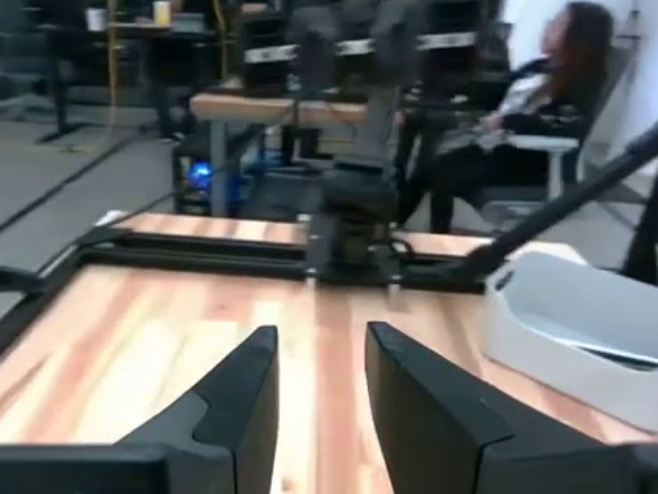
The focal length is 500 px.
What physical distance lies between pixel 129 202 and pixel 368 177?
2.88 meters

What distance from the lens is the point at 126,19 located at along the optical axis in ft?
13.44

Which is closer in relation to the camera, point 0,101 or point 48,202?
point 48,202

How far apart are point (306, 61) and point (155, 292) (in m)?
0.36

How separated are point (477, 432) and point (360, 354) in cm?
49.6

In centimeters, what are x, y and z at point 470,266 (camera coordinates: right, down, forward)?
(18.5, 2.6, 68.6)

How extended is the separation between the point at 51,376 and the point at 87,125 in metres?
5.15

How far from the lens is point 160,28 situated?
4107mm

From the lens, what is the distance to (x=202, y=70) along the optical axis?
4361 mm

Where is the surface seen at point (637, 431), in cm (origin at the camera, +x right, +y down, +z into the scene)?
(28.0, 16.9, 48.6)

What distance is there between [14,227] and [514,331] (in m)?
2.94

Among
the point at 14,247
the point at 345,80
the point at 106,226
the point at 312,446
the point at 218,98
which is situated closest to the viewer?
the point at 345,80

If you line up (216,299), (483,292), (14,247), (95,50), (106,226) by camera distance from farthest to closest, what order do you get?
(95,50), (14,247), (106,226), (483,292), (216,299)

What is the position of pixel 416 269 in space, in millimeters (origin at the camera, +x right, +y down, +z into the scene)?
(116, 31, 697)

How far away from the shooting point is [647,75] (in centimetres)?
407.4

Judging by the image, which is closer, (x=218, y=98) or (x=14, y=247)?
(x=218, y=98)

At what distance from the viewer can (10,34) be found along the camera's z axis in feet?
14.23

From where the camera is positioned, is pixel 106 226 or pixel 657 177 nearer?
pixel 657 177

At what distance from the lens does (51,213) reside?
2909 mm

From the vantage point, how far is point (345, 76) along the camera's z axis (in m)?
0.39

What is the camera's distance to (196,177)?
255.5cm

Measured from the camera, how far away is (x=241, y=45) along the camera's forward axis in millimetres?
393
